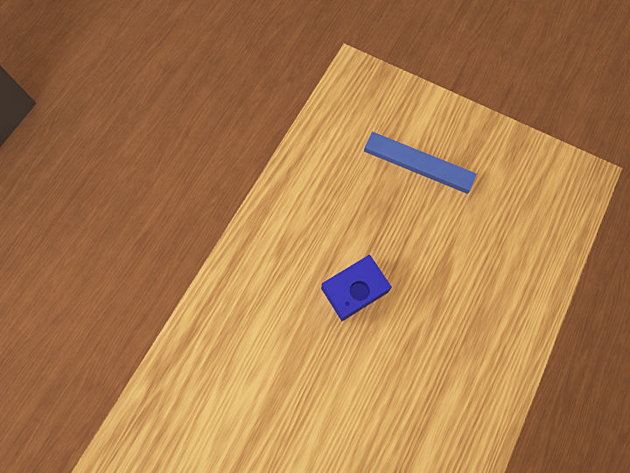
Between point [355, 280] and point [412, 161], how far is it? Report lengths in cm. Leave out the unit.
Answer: 22.3
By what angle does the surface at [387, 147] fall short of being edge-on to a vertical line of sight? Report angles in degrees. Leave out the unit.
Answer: 90
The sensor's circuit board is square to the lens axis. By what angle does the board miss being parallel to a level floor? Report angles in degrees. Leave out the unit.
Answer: 18
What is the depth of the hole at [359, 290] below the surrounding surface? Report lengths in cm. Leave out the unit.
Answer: 1.8
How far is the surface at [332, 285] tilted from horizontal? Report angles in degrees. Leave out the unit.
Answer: 0
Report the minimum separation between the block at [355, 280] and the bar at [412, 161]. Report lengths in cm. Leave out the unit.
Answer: 16.8
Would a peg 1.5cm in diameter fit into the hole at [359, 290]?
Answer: yes
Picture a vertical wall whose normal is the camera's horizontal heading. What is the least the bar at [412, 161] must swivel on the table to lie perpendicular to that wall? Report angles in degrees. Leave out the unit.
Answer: 65
